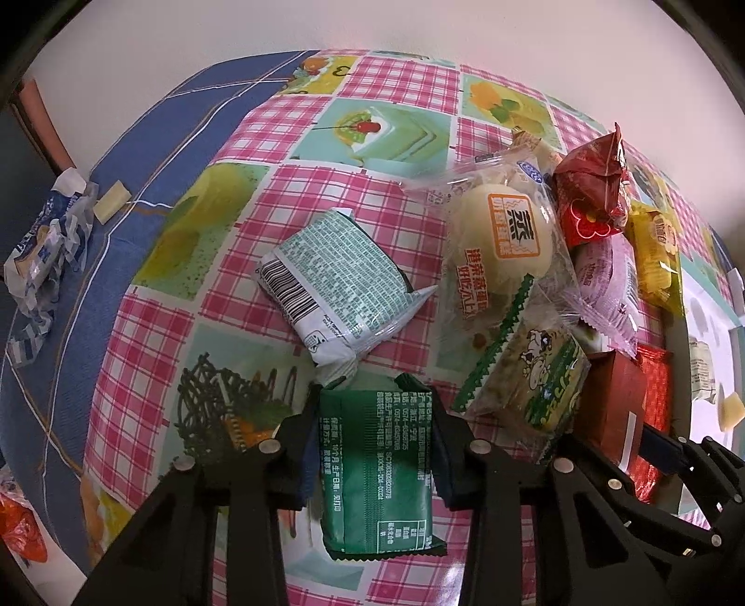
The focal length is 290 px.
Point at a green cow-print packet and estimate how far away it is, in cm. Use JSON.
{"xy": [536, 373], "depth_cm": 10.0}
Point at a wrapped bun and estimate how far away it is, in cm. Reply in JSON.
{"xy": [503, 238], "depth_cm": 11.2}
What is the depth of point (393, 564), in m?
0.099
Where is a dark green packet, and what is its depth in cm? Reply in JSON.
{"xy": [377, 476], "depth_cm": 8.9}
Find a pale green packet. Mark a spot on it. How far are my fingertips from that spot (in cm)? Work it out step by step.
Where the fingertips would meet: pixel (370, 394), depth ≈ 13.1 cm
Pale green packet: pixel (335, 280), depth ≈ 11.9 cm
Ahead = object depth − fingertip depth = 11.9 − 13.1 = -1.2 cm
Right of the fingertips ≈ -1.5 cm
Down from the fingertips ≈ -5.1 cm
Total distance = √(ahead² + right² + down²) = √((-1.2)² + (-1.5)² + (-5.1)²) = 5.4 cm
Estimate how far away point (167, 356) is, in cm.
12.8
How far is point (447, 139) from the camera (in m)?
0.201
